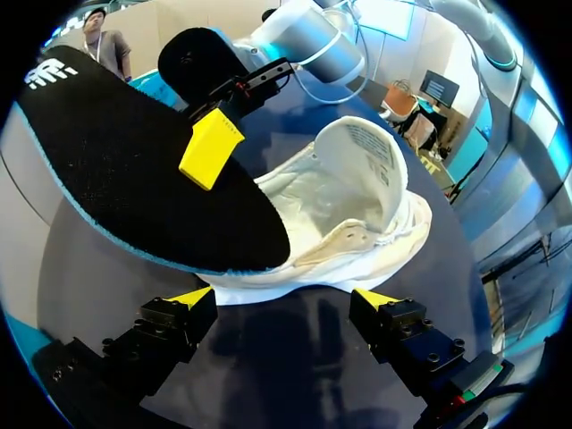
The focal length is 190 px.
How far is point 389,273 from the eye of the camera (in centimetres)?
17.6

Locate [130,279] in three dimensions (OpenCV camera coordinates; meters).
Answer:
(-0.203, 0.080, 0.178)

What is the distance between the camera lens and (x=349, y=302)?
186 mm

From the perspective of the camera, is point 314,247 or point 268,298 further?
point 268,298

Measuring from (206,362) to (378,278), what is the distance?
20.4 centimetres

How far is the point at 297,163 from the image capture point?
0.487ft

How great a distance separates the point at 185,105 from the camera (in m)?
0.450

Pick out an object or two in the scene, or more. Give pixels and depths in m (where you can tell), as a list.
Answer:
- shoe (357,206)
- insole (135,161): 0.054 m

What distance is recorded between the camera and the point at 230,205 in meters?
0.098

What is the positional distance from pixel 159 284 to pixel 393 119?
1.886 meters

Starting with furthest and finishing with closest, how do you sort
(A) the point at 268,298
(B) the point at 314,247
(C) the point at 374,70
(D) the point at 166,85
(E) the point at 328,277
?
(C) the point at 374,70 > (D) the point at 166,85 > (A) the point at 268,298 > (E) the point at 328,277 > (B) the point at 314,247

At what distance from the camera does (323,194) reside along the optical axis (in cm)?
18.3

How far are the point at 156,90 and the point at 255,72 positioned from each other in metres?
0.463

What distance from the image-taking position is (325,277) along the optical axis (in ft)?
0.468

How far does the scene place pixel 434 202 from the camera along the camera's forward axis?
27.7 centimetres

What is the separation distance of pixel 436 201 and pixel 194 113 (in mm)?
405

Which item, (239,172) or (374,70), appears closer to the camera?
(239,172)

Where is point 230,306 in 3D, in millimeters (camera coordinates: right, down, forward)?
(-57, 92, 178)
